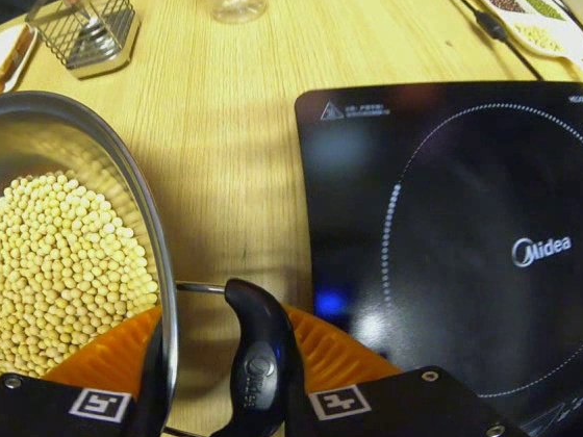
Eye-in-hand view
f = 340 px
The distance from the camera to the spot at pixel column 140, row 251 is 17 cm.
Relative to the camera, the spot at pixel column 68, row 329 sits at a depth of 15 cm.
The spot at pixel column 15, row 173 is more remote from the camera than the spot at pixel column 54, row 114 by 4 cm.
